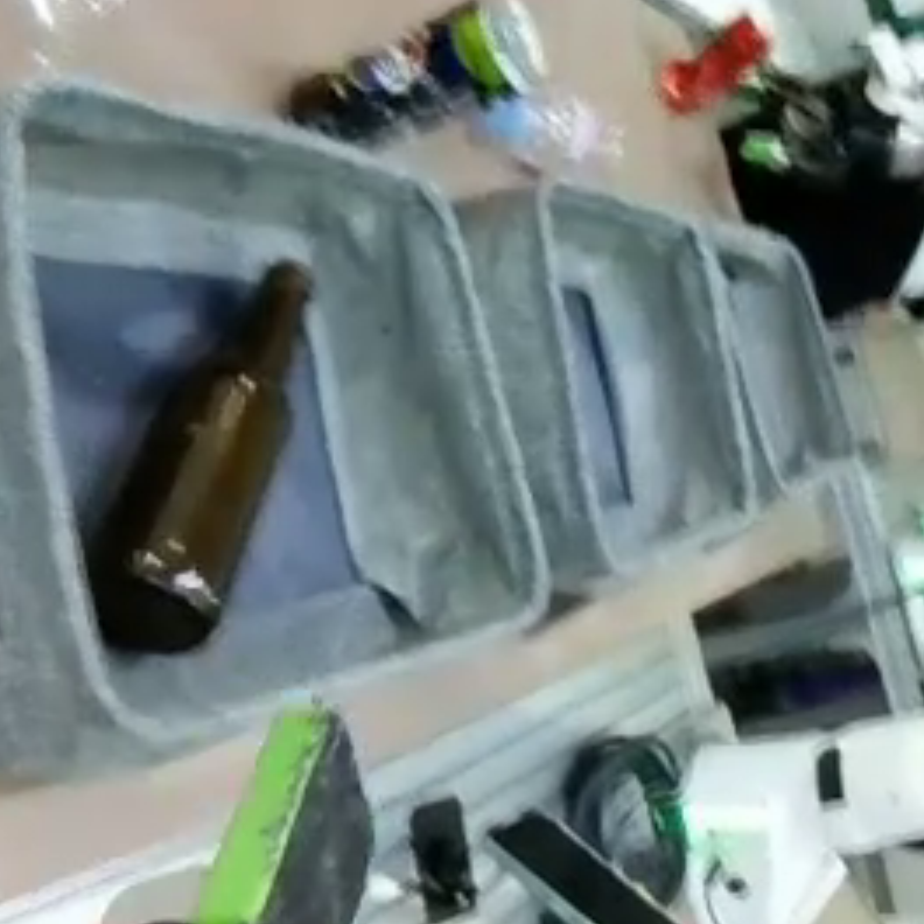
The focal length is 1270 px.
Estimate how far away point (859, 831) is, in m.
1.038
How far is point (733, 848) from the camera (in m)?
1.075
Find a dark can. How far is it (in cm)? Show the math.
Pixel: (474, 57)
Edges: (399, 41), (429, 127)
Span in the image = √((429 - 399)² + (127 - 41)²) = 91 px
Physical span ≈ 4.7 cm
Depth = focal length × physical span / span in the image = 1270 × 4.7 / 91 = 65.6 cm
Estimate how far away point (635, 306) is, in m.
0.917
